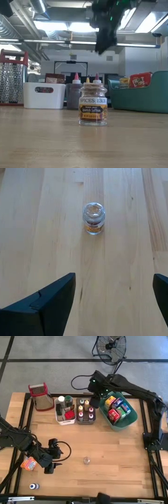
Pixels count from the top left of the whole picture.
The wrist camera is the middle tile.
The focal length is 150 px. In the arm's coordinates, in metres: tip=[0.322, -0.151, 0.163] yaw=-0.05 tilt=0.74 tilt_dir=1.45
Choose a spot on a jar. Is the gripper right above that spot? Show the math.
Jar: pixel (94, 217)
Going straight down, the gripper lands at: (100, 301)
Error right in the image ≈ -0.014 m
Error up in the image ≈ 0.133 m
Image right, in the arm's axes = (cos(yaw), sin(yaw)) = (cos(-0.05), sin(-0.05)) = (0.999, -0.050)
Image up, in the arm's axes = (-sin(yaw), cos(yaw)) = (0.050, 0.999)
Move = error right · image right + error up · image up = -0.014 · (0.999, -0.050) + 0.133 · (0.050, 0.999) = (-0.007, 0.134) m
New position = tip + move = (0.322, -0.151) + (-0.007, 0.134) = (0.315, -0.017) m
Length of the move = √((-0.007)² + 0.134²) = 0.134 m
Lined up (within 0.02 m)? 0.134 ≥ 0.02, so no
